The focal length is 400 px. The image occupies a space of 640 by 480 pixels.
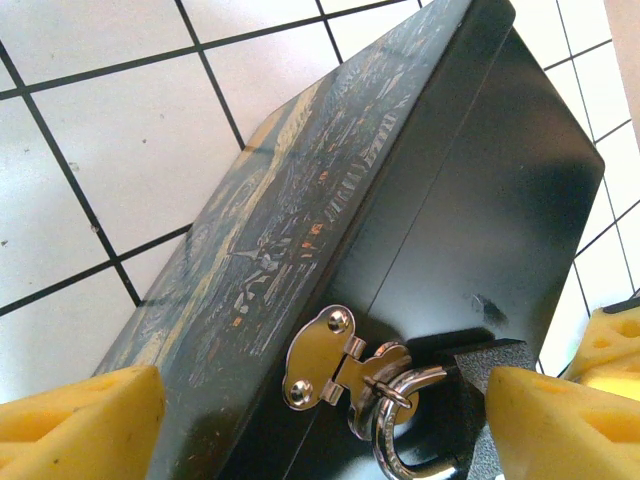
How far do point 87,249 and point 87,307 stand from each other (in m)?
0.032

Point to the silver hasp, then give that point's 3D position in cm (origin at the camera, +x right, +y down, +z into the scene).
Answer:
(320, 360), at (0.1, 2.5, 8.3)

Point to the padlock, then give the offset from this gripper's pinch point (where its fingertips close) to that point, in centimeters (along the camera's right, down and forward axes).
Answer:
(475, 400), offset (3.7, 0.5, 0.3)

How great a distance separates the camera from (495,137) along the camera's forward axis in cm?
11.0

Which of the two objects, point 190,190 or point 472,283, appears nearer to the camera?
point 472,283

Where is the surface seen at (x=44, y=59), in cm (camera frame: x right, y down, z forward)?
(-14.7, -9.8, 21.0)

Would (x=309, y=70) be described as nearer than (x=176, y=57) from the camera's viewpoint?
No

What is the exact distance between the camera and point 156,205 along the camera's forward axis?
0.236 metres

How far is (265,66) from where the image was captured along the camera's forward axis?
268mm

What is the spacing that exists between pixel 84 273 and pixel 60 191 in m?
0.046

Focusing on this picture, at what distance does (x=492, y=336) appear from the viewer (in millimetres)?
112

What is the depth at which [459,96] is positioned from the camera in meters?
0.101

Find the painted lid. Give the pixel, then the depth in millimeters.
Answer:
(271,229), 126 millimeters

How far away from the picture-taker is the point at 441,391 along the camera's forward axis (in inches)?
3.88

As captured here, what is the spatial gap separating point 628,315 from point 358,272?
0.121 metres

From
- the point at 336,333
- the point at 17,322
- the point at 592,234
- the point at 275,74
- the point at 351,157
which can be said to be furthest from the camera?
the point at 592,234

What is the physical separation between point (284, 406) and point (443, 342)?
46 mm

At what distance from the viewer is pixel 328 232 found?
9.3 centimetres

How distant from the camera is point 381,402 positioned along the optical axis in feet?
0.290

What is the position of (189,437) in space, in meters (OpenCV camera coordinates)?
(-0.029, 0.044, 0.089)
